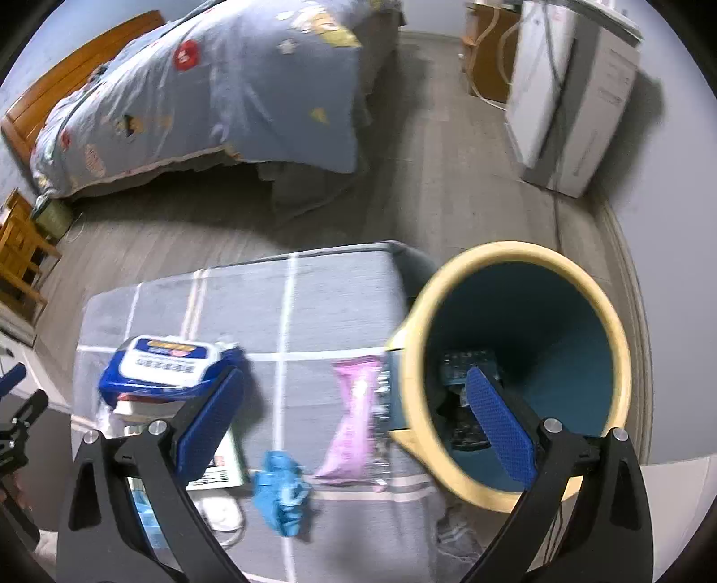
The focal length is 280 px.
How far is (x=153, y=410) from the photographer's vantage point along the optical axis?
203 mm

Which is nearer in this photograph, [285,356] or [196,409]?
[196,409]

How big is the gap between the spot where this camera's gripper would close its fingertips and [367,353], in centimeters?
11.8

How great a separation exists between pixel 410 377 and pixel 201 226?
71.8 cm

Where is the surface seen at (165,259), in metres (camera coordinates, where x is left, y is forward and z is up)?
(0.528, 0.634, 0.094)

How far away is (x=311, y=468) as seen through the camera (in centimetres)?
20.4

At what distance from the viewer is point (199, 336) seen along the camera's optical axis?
0.274m

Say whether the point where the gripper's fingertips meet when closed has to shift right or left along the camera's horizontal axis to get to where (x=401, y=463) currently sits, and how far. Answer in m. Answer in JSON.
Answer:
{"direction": "right", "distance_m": 0.037}

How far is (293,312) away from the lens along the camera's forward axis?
0.274 metres

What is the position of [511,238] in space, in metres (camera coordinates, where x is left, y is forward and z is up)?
(-0.370, 0.569, 0.130)

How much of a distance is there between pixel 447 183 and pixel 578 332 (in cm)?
53.9

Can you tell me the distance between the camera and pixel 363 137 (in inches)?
31.24

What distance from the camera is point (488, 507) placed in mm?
144

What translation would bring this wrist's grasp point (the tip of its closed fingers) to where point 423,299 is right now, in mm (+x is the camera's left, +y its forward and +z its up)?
(-57, 101, 32)

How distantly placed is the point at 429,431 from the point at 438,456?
2.2 centimetres

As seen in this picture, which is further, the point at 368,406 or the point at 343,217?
the point at 343,217

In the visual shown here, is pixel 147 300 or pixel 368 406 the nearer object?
pixel 368 406

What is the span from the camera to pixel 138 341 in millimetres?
206

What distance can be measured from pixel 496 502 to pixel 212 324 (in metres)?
0.325

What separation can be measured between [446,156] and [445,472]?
80.4cm

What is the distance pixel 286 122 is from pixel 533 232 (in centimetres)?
60.8

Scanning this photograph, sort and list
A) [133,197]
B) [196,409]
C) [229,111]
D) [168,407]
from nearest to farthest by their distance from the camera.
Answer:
[196,409], [168,407], [229,111], [133,197]

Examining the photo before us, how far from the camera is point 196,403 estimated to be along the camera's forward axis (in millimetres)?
77

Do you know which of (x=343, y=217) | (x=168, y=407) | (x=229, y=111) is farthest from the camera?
(x=343, y=217)

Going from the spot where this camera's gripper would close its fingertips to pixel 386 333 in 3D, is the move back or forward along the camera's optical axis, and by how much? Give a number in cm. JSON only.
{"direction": "forward", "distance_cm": 12.2}

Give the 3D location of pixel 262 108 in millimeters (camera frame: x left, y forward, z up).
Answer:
(160, 378, 320)

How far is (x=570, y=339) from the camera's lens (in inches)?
10.49
